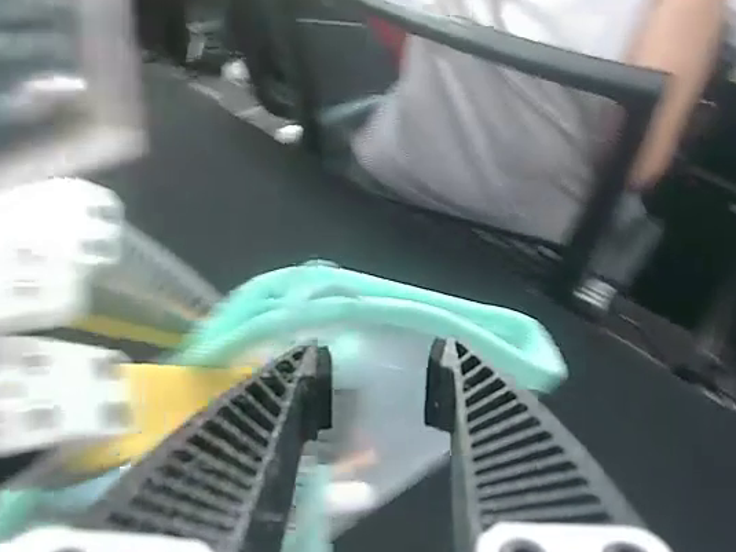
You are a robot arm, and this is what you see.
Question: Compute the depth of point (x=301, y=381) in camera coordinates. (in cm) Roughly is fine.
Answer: Close to 12 cm.

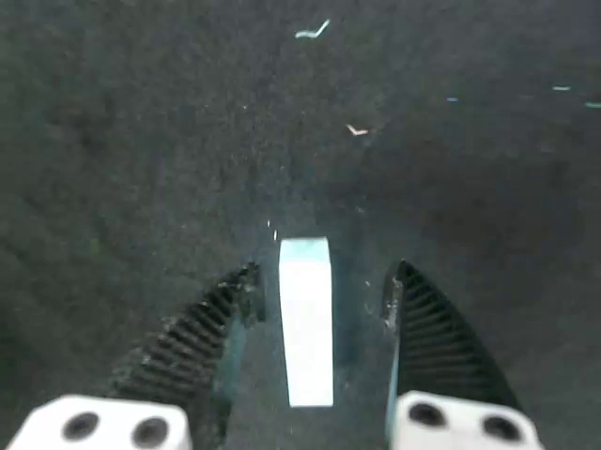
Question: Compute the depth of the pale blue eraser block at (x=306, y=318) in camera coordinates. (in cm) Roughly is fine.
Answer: Close to 14 cm.

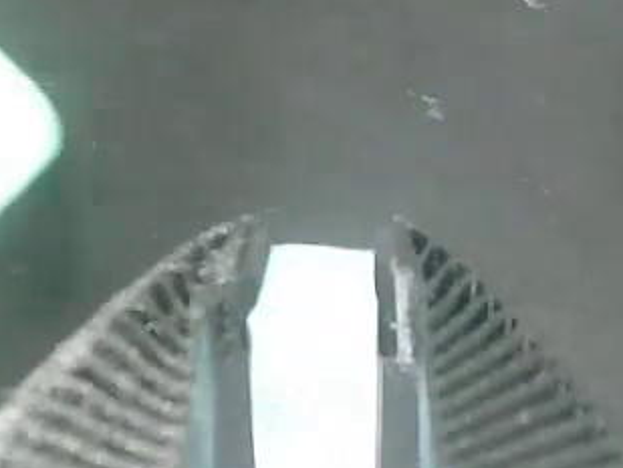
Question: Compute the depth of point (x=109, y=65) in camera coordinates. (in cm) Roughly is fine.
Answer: Close to 26 cm.

